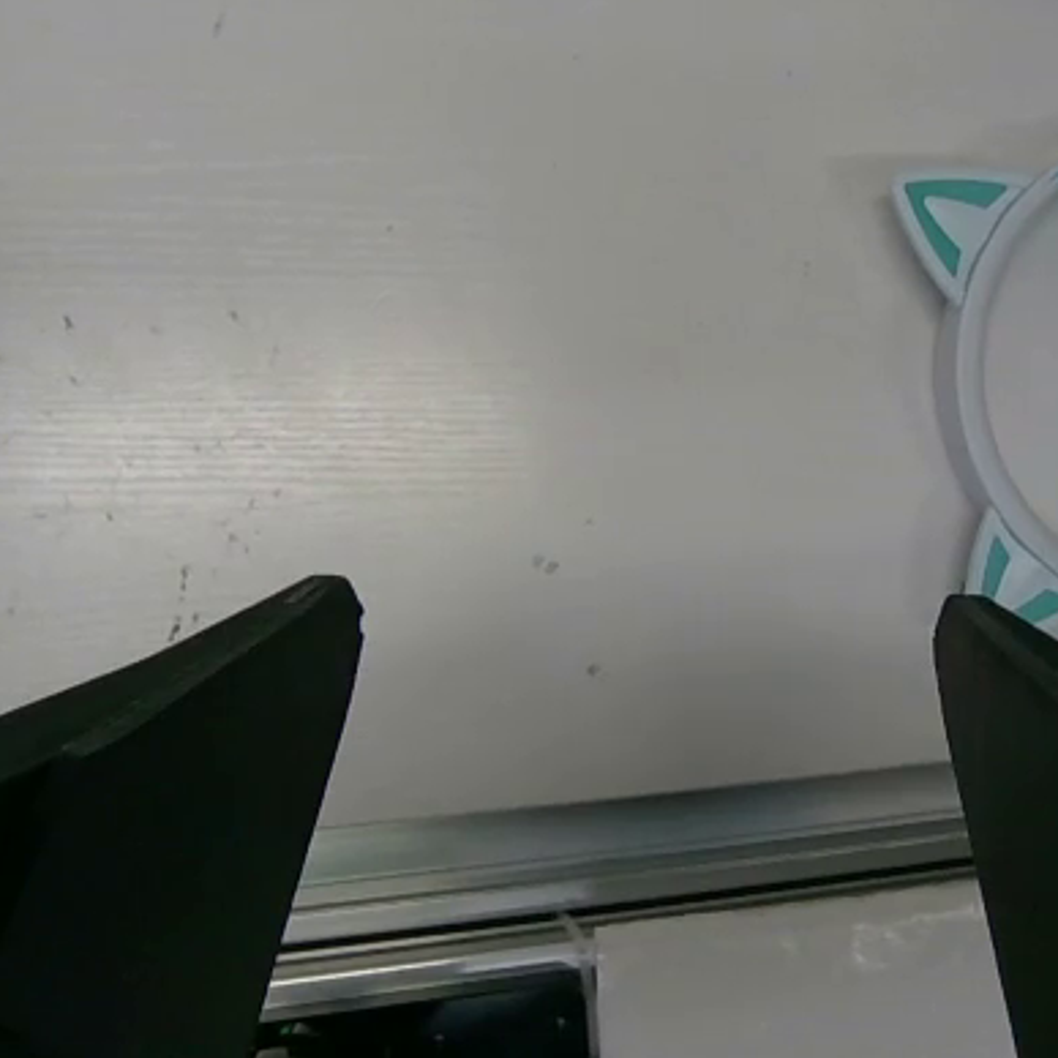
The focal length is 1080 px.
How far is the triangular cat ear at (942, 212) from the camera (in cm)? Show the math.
Actual size ≈ 3.8 cm
Endpoints: (896, 185), (988, 238)
Apparent size = √((988 - 896)² + (238 - 185)²) = 106 px
Distance from the camera = focal length · actual size / apparent size = 1080 · 3.8 / 106 = 38.7 cm
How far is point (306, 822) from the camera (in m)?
0.136
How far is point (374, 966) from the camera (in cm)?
35.4
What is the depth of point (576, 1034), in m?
0.363
